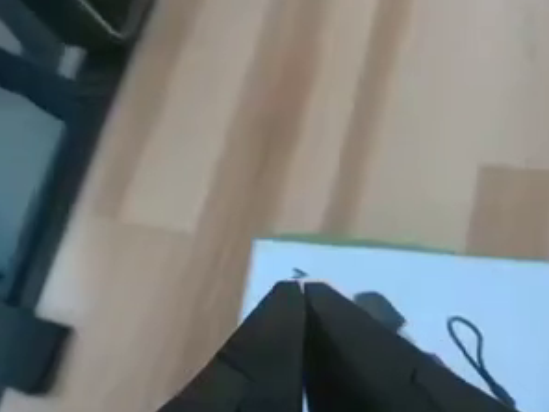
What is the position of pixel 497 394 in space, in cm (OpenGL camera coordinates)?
(5.4, -4.5, -14.7)

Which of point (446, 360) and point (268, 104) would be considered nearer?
point (446, 360)

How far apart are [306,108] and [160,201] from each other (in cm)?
6.2

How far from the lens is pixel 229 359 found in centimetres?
7.4

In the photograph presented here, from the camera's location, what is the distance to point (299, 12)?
23.0cm

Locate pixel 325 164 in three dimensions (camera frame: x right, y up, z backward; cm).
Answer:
(1.7, 1.4, -20.1)

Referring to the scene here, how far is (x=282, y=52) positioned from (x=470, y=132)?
7.6cm

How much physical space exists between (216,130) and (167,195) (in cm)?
3.0

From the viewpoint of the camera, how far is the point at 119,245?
21.6 centimetres

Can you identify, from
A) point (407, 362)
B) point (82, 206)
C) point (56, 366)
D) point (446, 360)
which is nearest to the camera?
point (407, 362)

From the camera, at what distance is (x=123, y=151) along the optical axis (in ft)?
0.761

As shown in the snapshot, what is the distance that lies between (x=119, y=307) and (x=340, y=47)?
0.395ft

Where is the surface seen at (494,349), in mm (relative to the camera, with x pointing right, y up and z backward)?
(54, -36, -152)

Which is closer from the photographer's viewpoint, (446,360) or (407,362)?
(407,362)

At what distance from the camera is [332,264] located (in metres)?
0.174

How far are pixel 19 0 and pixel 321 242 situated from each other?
0.148 m

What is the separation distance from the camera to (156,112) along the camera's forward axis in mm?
234

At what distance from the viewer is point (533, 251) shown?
6.72 inches

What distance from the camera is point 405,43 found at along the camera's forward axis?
209 millimetres

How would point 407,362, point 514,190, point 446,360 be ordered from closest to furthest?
point 407,362
point 446,360
point 514,190

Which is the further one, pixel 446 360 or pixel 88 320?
pixel 88 320

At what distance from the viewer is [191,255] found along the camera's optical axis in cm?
20.5
